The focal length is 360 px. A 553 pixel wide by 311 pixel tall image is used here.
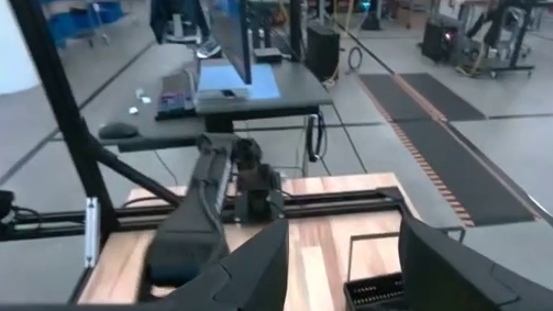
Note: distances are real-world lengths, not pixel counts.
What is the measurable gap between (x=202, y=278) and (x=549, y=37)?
303.37 inches

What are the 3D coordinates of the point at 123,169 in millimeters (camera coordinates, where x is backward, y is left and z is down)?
(-839, 342, 34)

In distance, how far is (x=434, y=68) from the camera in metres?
4.96

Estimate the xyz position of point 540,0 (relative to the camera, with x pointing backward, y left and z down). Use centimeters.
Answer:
(-438.1, -343.0, -202.4)

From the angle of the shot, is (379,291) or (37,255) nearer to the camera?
(379,291)

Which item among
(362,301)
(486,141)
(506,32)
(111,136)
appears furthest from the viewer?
(506,32)

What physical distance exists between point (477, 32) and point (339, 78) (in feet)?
7.26

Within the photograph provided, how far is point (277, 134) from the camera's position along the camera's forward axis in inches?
133.98

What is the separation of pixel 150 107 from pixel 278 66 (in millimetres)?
568

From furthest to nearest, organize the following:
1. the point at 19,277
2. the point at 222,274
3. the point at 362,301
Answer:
the point at 19,277 > the point at 362,301 > the point at 222,274

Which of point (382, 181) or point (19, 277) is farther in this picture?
point (19, 277)

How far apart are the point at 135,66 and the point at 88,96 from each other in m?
1.16

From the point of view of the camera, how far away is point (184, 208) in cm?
39.5

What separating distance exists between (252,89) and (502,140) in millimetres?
2714

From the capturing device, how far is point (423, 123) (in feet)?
11.22

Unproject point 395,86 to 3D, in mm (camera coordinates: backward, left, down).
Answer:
(-4419, -1506, -873)

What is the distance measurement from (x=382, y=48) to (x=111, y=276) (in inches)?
232.76

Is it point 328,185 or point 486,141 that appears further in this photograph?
point 486,141

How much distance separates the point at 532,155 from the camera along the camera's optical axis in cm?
277.6

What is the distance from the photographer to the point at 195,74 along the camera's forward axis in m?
1.73

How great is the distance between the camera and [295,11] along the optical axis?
162.5 cm

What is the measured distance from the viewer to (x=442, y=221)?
7.025 feet

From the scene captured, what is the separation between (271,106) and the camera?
122.3 centimetres
